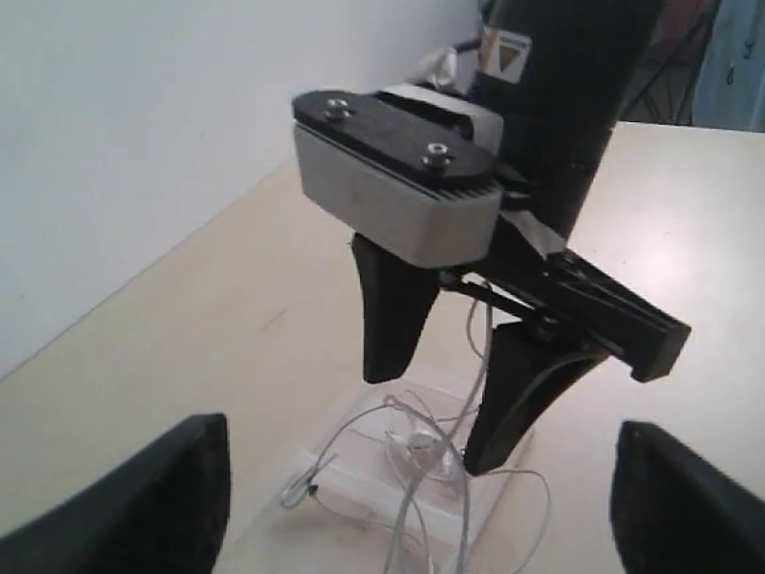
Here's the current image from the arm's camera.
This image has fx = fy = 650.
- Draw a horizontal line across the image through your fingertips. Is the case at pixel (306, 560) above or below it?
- below
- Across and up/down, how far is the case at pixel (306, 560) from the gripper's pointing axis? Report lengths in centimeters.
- left 5.9 cm, down 16.6 cm
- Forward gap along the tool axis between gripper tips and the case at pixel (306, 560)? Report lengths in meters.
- 0.155 m
